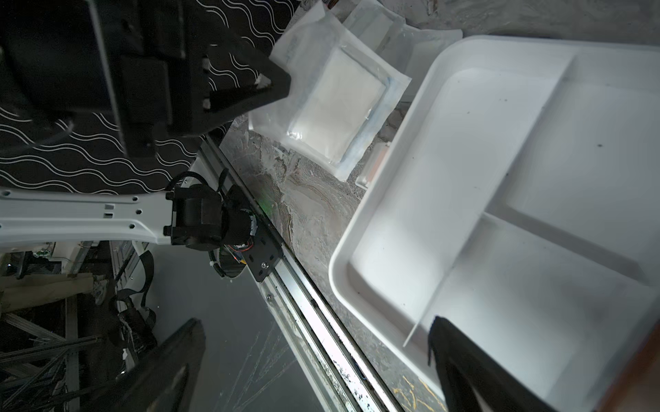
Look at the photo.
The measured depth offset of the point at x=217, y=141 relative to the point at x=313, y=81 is 421 mm.
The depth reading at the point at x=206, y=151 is 600 mm.
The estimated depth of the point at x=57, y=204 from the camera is 263 mm.
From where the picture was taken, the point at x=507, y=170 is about 166 mm away.
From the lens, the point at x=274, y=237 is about 413 mm away.
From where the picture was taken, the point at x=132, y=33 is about 98 mm away.
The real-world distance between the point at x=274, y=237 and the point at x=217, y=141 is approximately 331 mm.
